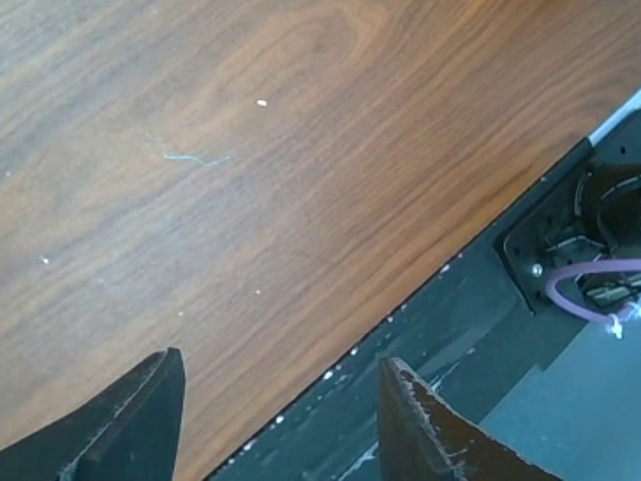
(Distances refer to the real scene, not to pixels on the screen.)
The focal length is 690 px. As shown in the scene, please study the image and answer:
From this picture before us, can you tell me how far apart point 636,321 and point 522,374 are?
138mm

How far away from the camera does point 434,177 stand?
47.6 centimetres

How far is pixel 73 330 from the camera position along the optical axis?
1.177 ft

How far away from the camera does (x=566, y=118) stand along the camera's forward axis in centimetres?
53.9

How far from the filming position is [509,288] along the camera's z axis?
0.51 metres

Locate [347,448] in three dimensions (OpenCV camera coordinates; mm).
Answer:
(18, 135, 444)

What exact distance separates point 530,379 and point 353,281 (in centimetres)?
17.8

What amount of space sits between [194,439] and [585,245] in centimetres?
32.3

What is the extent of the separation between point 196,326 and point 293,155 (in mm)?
118

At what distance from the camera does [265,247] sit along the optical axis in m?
0.41

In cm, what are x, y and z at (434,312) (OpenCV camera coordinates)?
(7.9, 5.0, 47.7)

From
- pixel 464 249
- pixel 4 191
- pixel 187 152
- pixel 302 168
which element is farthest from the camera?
pixel 464 249

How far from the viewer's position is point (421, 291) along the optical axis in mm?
472

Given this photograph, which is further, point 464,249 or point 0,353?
point 464,249

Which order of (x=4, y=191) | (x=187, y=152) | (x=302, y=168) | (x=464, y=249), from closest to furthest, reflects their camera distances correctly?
1. (x=4, y=191)
2. (x=187, y=152)
3. (x=302, y=168)
4. (x=464, y=249)

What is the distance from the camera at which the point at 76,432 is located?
9.6 cm

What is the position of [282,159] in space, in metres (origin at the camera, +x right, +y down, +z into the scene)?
(-0.023, -0.049, 0.417)

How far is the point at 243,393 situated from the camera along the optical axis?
41.0 centimetres

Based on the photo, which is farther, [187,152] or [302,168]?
[302,168]

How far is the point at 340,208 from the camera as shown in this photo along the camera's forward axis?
43.9 cm

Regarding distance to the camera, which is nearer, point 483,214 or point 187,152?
point 187,152

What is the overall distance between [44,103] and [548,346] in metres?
0.40

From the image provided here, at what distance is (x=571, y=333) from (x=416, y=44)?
257 millimetres
